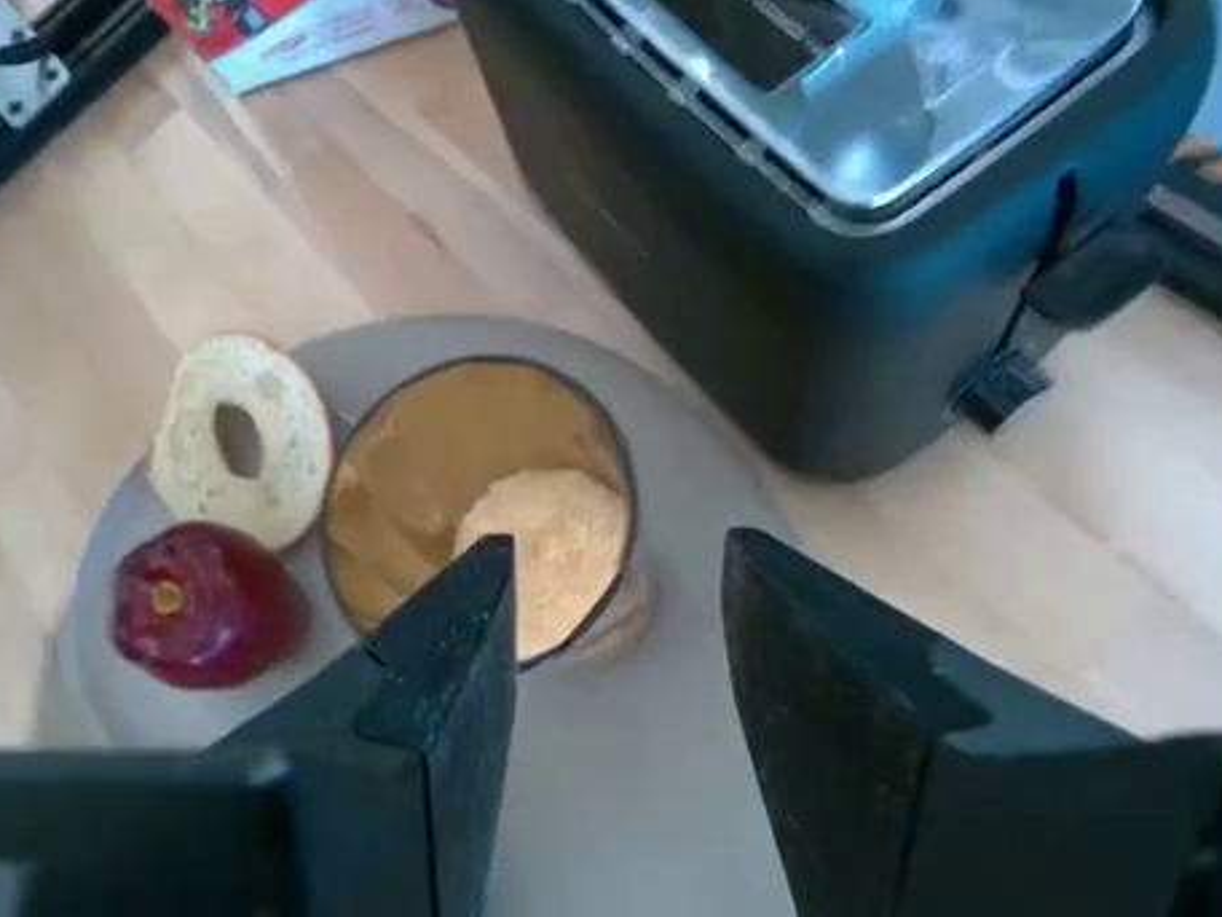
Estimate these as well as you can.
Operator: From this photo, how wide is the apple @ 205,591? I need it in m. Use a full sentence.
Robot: The real-world width of the apple @ 205,591 is close to 0.075 m.
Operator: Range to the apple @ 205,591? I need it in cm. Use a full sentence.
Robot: The estimated depth of the apple @ 205,591 from the camera is 33.6 cm.
